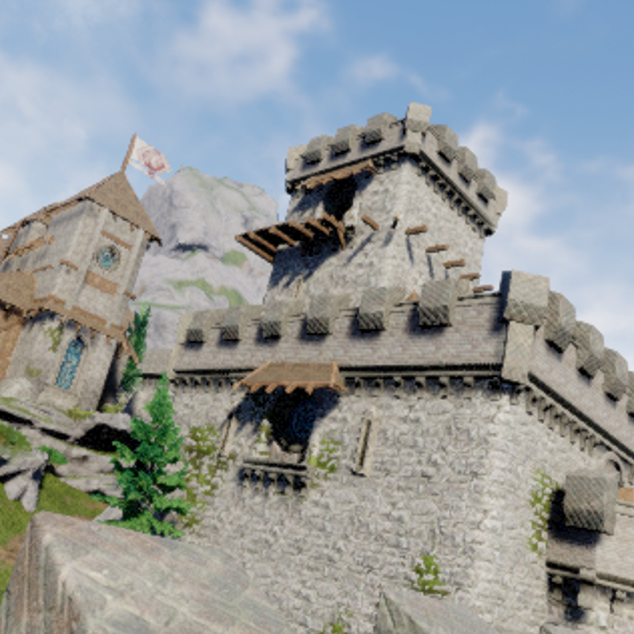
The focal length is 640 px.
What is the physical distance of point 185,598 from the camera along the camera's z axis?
3.06 metres

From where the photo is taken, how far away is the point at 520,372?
22.8 meters

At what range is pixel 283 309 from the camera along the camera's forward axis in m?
31.0

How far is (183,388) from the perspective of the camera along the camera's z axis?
3536 cm

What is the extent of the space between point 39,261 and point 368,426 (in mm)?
34046

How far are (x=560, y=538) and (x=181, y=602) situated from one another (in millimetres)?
24014

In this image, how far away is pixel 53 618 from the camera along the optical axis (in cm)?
259

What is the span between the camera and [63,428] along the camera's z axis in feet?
136

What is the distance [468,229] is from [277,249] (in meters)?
12.8

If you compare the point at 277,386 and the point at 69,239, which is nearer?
the point at 277,386

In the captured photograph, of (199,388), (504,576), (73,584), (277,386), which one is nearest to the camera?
(73,584)

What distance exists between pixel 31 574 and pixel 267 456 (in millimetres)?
27361

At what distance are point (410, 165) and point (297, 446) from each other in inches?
756

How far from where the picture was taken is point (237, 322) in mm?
32982

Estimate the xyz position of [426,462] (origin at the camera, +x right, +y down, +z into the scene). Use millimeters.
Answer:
(3913, 5358, 23824)

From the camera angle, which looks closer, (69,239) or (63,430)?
(63,430)

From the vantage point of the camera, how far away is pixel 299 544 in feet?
85.2

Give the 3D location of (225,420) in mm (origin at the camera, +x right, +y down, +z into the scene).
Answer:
(-4639, 5211, 31729)

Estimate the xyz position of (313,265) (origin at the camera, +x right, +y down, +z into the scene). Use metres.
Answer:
(-0.32, -3.17, 40.81)

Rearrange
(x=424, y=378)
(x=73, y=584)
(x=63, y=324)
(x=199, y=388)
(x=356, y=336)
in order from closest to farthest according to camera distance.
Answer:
1. (x=73, y=584)
2. (x=424, y=378)
3. (x=356, y=336)
4. (x=199, y=388)
5. (x=63, y=324)

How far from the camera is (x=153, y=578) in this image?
3066 millimetres

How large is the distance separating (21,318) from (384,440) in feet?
104
